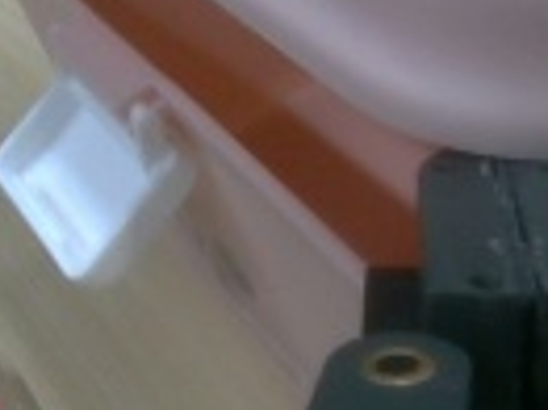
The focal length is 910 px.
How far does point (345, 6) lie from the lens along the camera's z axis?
9.5 cm

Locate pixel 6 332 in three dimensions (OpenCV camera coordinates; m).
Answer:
(-0.084, 0.041, 0.311)

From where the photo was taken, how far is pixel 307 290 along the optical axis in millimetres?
162

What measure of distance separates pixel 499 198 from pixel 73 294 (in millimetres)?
246

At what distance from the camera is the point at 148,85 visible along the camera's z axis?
0.560 ft

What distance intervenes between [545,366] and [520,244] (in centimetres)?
1.2

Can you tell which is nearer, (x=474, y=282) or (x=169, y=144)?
(x=474, y=282)

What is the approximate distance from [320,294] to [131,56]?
5.9 centimetres

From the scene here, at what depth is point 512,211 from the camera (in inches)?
3.38

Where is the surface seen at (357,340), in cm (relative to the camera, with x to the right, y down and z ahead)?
(0.7, 1.1, 7.3)

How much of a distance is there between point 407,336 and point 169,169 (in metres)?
0.106

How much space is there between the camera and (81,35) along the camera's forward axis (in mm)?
192

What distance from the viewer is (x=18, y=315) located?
1.036ft

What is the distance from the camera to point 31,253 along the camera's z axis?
0.335 m

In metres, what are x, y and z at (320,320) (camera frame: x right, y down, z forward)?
(0.009, 0.021, 0.169)

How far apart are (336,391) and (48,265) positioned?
0.898ft

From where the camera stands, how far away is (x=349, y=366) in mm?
70

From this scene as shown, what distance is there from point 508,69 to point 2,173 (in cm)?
14.1

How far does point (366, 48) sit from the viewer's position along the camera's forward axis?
0.094 m

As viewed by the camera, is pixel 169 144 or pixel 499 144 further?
pixel 169 144

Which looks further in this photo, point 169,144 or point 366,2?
point 169,144
